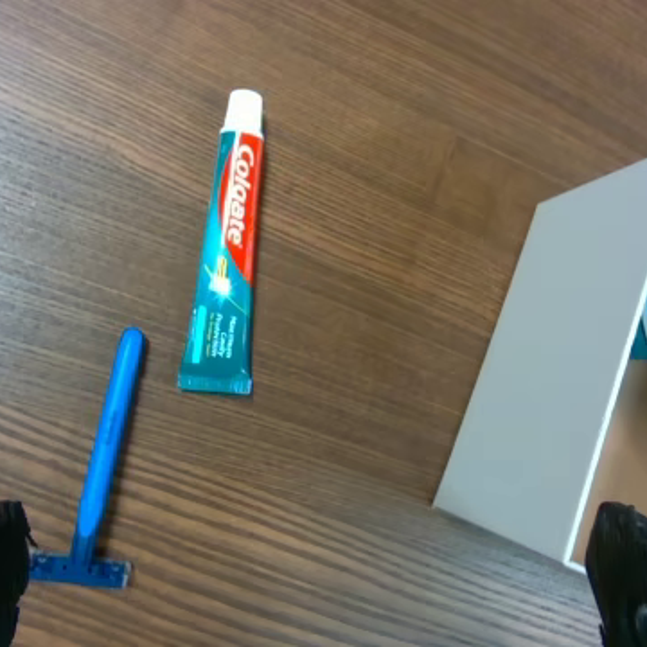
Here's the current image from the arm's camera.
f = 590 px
Please report the distance between the fingertips and the toothpaste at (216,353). [metres] No need to be exact. -> 0.18
